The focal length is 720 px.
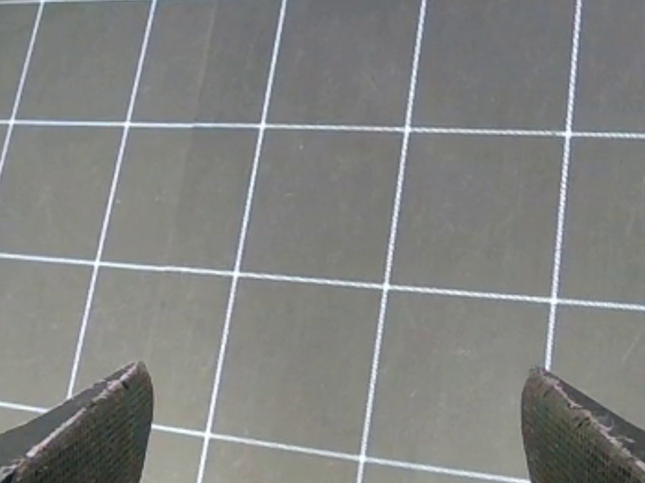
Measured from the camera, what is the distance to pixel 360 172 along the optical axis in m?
0.490

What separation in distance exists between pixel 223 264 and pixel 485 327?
18.2 cm

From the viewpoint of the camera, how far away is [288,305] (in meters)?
0.476

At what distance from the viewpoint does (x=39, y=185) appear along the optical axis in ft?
1.835

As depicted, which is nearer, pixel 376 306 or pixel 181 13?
pixel 376 306

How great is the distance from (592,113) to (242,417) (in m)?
0.297

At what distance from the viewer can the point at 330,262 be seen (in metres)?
0.477

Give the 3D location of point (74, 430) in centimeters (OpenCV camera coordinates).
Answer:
(-3.7, 2.8, 10.7)

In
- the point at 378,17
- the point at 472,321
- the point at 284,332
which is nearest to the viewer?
the point at 472,321

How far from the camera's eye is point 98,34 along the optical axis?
58.6cm

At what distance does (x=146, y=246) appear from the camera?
0.519m

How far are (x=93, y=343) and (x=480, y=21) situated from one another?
0.348 meters

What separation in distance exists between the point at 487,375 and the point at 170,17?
14.24 inches

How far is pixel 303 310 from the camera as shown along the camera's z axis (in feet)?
1.550

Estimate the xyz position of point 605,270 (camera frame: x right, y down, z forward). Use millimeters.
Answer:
(170, 17, 428)

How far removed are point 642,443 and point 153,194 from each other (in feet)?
1.527

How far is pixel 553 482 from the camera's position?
4.79 inches

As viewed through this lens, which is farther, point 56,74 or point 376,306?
point 56,74

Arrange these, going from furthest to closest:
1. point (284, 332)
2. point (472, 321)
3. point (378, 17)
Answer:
point (378, 17) → point (284, 332) → point (472, 321)

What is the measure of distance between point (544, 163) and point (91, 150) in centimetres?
33.1

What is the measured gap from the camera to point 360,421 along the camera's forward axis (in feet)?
1.448

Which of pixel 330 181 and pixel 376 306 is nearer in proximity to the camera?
pixel 376 306

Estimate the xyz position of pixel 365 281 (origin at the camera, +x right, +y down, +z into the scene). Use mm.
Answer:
(28, 26, 467)
